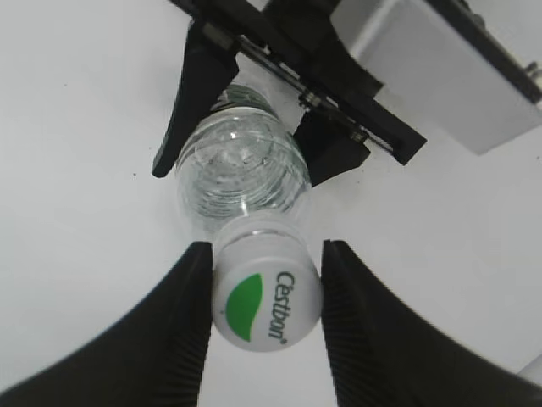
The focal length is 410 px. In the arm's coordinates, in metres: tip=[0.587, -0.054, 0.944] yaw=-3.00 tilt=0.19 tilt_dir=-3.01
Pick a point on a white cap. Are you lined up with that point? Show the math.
White cap: at (265, 303)
Spot straight below the gripper: (269, 275)
Gap right in the picture ~ -0.003 m
Gap up in the picture ~ -0.004 m
Picture right, in the arm's axes = (cos(yaw), sin(yaw)) = (cos(-3.00), sin(-3.00)) = (-0.990, -0.141)
Picture up, in the arm's axes = (-sin(yaw), cos(yaw)) = (0.141, -0.990)
Move = gap right * picture right + gap up * picture up = -0.003 * (-0.990, -0.141) + (-0.004) * (0.141, -0.990) = (0.002, 0.004) m
Goal = tip + move = (0.587, -0.054) + (0.002, 0.004) = (0.589, -0.050) m
Distance to move = sqrt(0.002**2 + 0.004**2) = 0.004 m
Lined up (within 0.02 m)? 0.004 < 0.02, so yes
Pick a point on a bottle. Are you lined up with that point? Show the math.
Bottle: at (241, 170)
Spot straight below the gripper: (269, 275)
Gap right in the picture ~ 0.002 m
Gap up in the picture ~ 0.008 m
Picture right, in the arm's axes = (cos(yaw), sin(yaw)) = (cos(-3.00), sin(-3.00)) = (-0.990, -0.141)
Picture up, in the arm's axes = (-sin(yaw), cos(yaw)) = (0.141, -0.990)
Move = gap right * picture right + gap up * picture up = 0.002 * (-0.990, -0.141) + 0.008 * (0.141, -0.990) = (-0.001, -0.008) m
Goal = tip + move = (0.587, -0.054) + (-0.001, -0.008) = (0.586, -0.062) m
Distance to move = sqrt((-0.001)**2 + (-0.008)**2) = 0.008 m
Lined up (within 0.02 m)? 0.008 < 0.02, so yes
